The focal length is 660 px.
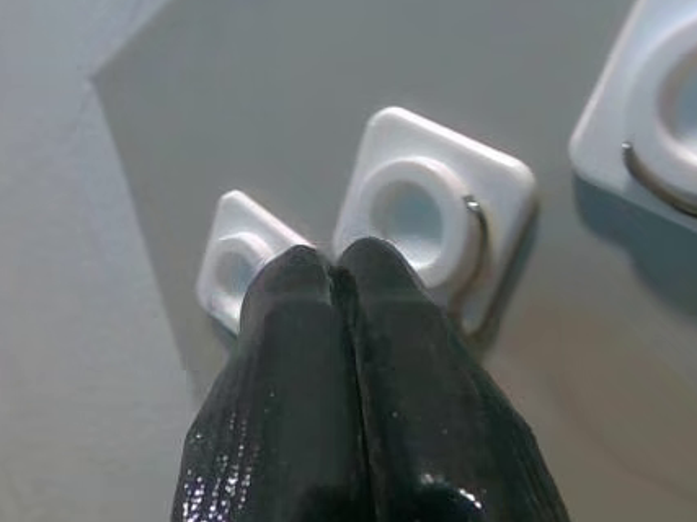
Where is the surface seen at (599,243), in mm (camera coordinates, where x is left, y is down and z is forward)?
(-44, -3, 120)

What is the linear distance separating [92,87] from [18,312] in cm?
12.5

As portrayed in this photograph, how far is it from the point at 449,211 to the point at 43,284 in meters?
0.20

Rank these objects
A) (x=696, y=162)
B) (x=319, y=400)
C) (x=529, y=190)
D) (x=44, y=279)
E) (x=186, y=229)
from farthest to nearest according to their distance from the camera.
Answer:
(x=44, y=279)
(x=186, y=229)
(x=529, y=190)
(x=696, y=162)
(x=319, y=400)

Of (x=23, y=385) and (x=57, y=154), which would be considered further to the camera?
(x=23, y=385)

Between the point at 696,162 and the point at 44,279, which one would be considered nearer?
the point at 696,162

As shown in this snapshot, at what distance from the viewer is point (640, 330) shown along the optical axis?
0.12m

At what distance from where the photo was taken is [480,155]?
0.412 ft

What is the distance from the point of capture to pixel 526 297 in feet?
0.43

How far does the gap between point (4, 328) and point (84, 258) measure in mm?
94

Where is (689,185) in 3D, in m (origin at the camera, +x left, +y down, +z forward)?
(-0.049, -0.011, 0.099)

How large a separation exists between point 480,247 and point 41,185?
0.642ft

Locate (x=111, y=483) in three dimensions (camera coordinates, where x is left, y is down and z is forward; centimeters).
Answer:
(9.3, 8.7, 25.3)

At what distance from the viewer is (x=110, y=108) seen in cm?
21.0

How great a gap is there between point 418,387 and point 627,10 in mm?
80

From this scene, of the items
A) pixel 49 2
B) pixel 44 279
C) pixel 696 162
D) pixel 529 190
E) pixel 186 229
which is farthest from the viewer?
pixel 44 279

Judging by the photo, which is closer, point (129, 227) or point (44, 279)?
point (129, 227)

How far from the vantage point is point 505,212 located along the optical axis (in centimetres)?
12.5

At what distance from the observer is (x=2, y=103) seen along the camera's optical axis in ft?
0.86

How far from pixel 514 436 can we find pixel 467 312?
2.79 inches

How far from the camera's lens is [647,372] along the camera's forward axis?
118mm

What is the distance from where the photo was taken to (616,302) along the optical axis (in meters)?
0.12

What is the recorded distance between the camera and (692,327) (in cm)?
11.3
